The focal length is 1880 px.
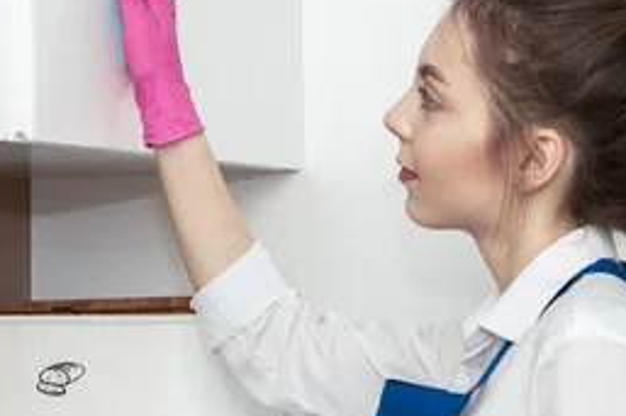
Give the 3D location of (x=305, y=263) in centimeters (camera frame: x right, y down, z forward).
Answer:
(-1, 6, 202)

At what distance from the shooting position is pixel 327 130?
2020mm

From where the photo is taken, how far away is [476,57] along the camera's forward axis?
1.54 m

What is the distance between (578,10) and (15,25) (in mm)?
466

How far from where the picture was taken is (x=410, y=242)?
1970mm

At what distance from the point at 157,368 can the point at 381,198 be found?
31 centimetres

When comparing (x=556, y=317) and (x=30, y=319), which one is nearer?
(x=556, y=317)

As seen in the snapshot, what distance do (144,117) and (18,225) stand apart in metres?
0.51

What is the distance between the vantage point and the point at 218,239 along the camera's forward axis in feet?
5.85

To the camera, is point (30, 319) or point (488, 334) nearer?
point (488, 334)

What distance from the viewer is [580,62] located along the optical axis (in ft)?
4.92

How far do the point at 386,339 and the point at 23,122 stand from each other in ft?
1.44

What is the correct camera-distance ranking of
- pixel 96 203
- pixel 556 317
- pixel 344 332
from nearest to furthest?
pixel 556 317 < pixel 344 332 < pixel 96 203

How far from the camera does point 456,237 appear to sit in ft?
6.39

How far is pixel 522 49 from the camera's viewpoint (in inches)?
59.6

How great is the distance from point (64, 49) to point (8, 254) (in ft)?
1.95

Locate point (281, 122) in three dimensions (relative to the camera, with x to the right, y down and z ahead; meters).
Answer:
(-0.03, -0.09, 1.99)

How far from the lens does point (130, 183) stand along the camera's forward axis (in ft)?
6.92

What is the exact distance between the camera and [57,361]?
1.88 metres

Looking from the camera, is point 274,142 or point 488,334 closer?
point 488,334

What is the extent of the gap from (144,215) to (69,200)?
115 millimetres

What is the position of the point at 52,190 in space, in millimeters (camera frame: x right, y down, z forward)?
(-304, -20, 2194)

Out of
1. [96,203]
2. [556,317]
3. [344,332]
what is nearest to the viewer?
[556,317]
